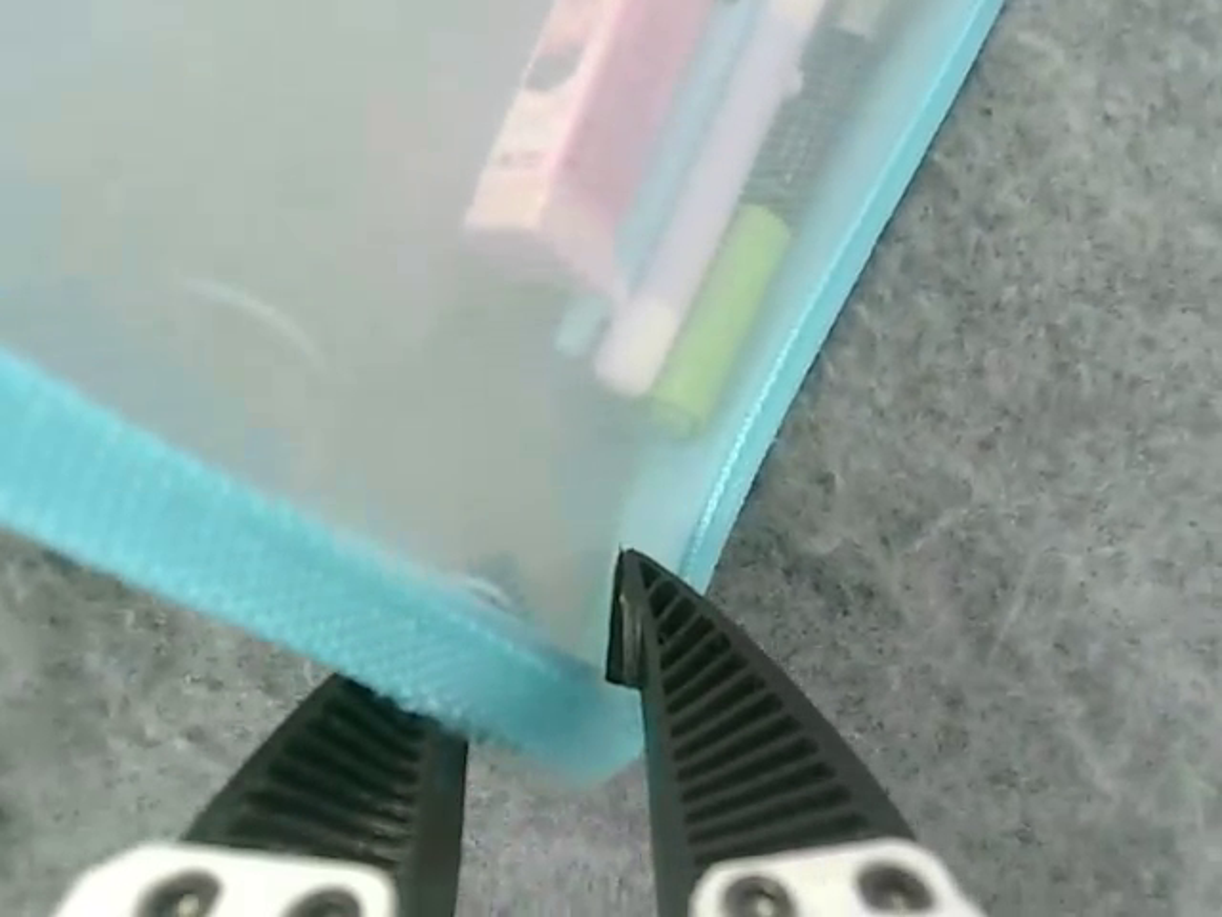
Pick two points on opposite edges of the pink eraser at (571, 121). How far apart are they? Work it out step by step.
True size ≈ 2.5 cm
Endpoints: (513, 103), (650, 146)
Size in the image = sqrt((650 - 513)^2 + (146 - 103)^2) = 144 px
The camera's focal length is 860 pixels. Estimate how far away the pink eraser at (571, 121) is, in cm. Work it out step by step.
Distance from the camera = focal length * true size / size in the image = 860 * 2.5 / 144 = 14.9 cm
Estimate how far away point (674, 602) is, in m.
0.116
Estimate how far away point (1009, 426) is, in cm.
17.0
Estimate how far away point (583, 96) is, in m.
0.154
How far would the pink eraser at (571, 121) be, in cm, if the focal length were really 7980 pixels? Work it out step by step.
Distance from the camera = focal length * true size / size in the image = 7980 * 2.5 / 144 = 138.5 cm
